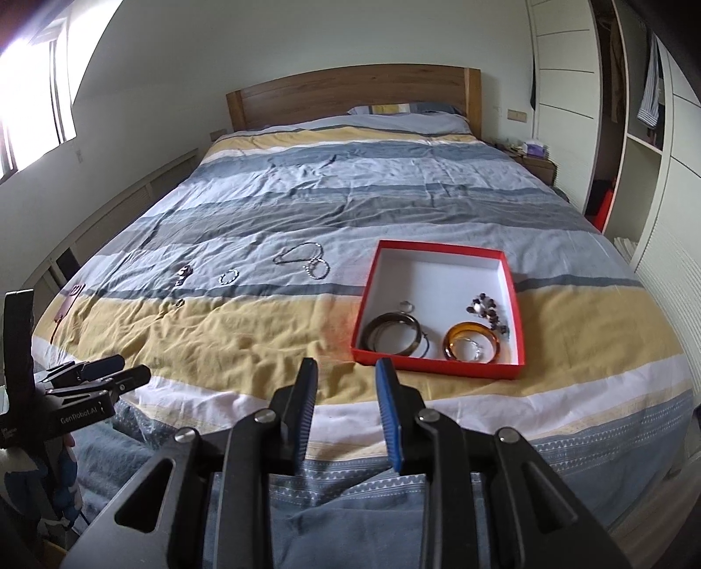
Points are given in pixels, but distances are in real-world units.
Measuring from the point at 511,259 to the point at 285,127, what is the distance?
1.582 metres

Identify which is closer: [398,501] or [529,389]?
[398,501]

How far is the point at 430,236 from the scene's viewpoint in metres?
0.486

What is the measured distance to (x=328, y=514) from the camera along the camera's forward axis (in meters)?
0.188

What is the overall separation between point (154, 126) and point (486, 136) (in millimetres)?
2486

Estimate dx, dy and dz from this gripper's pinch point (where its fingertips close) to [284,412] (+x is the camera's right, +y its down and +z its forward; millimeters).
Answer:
(-22, 3, -46)

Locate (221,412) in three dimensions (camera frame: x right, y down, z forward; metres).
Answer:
(-0.144, 0.136, 0.266)

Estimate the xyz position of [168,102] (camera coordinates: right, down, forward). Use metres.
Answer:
(-1.409, -1.515, 1.348)

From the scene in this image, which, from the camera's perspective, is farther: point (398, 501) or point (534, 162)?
point (534, 162)

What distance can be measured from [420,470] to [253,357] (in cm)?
29.5

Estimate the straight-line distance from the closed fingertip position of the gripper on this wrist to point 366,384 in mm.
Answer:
180

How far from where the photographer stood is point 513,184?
70.3 centimetres

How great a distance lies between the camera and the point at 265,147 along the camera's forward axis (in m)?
1.350

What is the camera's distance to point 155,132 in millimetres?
1338

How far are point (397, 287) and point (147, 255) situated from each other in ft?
2.196

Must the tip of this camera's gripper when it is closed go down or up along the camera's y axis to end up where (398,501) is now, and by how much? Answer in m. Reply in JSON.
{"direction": "down", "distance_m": 0.147}

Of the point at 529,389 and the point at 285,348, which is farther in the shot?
the point at 285,348

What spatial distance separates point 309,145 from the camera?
1269 mm

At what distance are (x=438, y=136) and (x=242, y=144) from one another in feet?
3.794

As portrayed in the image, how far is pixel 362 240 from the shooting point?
50.9 cm

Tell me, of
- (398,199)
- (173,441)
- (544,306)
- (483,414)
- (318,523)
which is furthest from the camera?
(398,199)

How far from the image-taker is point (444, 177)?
75.1 centimetres

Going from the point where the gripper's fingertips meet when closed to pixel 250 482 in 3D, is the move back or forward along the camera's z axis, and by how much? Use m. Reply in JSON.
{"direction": "back", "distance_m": 0.078}

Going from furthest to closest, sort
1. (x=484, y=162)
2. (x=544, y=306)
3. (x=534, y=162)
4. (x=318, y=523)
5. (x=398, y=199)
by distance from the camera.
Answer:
(x=534, y=162), (x=484, y=162), (x=398, y=199), (x=544, y=306), (x=318, y=523)

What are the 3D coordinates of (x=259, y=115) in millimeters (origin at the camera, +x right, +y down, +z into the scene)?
(-657, -1351, 1621)

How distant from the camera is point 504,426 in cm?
21.9

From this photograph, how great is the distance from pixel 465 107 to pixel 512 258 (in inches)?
66.10
